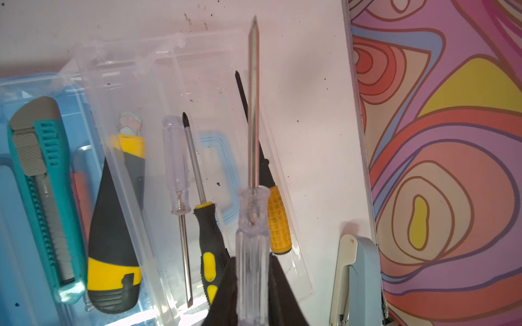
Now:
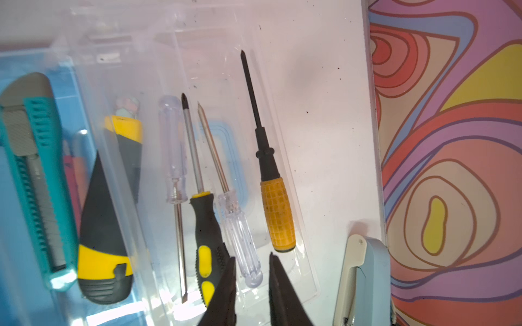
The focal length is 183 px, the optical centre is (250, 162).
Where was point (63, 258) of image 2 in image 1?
[72, 271]
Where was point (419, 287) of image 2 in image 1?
[407, 281]
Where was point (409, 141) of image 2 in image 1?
[393, 144]
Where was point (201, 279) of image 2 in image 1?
[206, 284]
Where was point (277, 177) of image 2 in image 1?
[273, 185]
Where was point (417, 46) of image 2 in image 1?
[395, 57]
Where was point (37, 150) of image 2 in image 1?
[46, 170]
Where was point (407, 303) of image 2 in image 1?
[398, 297]
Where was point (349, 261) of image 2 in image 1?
[342, 260]
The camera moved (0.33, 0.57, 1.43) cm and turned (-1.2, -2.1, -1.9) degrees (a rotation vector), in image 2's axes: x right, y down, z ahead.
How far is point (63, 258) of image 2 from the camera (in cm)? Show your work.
Same point in image 1: (72, 271)
Lens distortion: small, but non-square pixels can throw off triangulation
Estimated depth ≈ 14.4 cm
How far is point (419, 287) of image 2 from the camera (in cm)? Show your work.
Same point in image 1: (407, 281)
Lens distortion: small, but non-square pixels can throw off triangulation
Estimated depth ≈ 33.3 cm
